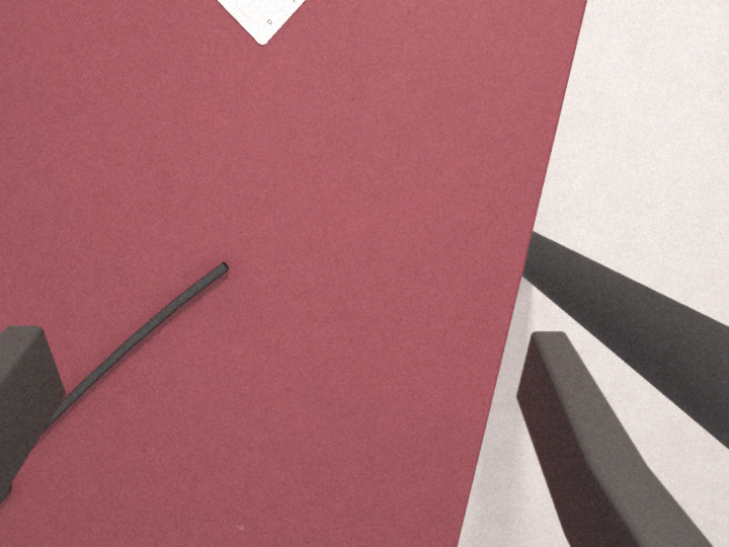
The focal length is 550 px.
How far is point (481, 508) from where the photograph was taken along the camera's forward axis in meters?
1.406

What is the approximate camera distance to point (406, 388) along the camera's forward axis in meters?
0.369

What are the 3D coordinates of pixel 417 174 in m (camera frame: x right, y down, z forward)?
(0.033, -0.060, 0.340)

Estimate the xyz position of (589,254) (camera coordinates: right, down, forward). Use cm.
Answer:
(51.4, -4.3, 126.4)

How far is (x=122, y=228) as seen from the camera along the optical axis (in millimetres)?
351

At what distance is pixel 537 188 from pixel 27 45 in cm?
31.7

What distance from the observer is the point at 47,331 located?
14.42 inches

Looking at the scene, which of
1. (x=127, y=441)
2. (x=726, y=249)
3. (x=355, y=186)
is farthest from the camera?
(x=726, y=249)

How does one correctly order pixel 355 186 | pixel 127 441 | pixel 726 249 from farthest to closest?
pixel 726 249, pixel 127 441, pixel 355 186

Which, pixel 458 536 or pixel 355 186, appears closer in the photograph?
pixel 355 186

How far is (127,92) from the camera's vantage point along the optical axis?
0.333 m

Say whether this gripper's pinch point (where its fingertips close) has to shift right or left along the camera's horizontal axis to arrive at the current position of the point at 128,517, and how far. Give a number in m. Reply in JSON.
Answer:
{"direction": "left", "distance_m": 0.155}

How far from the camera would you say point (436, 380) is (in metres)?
0.367

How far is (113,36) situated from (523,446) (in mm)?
1302

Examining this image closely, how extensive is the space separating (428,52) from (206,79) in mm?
133

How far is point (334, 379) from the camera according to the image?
1.210 feet

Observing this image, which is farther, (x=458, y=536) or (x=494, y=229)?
(x=458, y=536)

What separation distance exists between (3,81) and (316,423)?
28.8 cm

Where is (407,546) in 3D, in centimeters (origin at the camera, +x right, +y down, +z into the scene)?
(3.1, 19.4, 39.4)

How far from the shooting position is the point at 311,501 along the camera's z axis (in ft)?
1.274

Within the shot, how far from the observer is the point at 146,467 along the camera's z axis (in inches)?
15.18

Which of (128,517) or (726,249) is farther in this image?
(726,249)

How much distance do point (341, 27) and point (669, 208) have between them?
3.771ft

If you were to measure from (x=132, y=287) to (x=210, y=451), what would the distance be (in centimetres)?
12.4

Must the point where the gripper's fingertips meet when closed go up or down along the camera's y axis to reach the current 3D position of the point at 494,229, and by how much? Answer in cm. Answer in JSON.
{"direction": "up", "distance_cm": 4.4}

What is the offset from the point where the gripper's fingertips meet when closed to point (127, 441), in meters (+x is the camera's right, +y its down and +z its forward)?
(-0.150, 0.099, 0.279)

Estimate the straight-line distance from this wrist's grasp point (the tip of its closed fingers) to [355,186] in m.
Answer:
0.250
